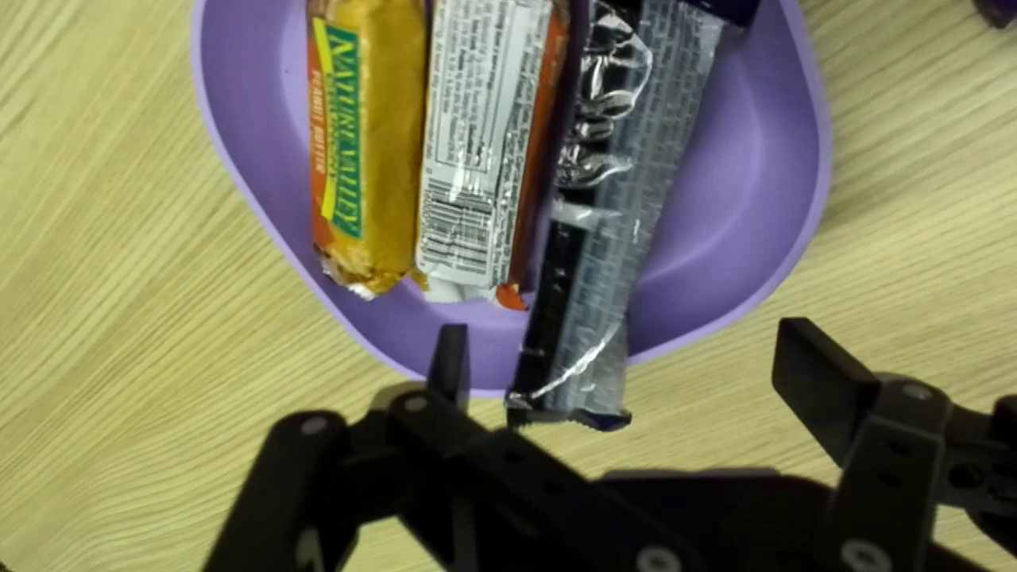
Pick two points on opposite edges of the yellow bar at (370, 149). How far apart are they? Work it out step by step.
Physical size ≈ 3.7 cm
Endpoints: (310, 150), (422, 149)
Size in the image = √((422 − 310)² + (150 − 149)²) = 112 px
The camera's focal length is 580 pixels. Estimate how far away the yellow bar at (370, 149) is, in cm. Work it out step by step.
Depth = focal length × physical size ÷ size in the image = 580 × 3.7 ÷ 112 = 19.2 cm
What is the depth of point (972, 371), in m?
0.210
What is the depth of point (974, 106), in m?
0.174
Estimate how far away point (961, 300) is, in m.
0.200
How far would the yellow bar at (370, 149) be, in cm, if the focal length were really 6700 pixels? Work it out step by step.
Depth = focal length × physical size ÷ size in the image = 6700 × 3.7 ÷ 112 = 221.3 cm
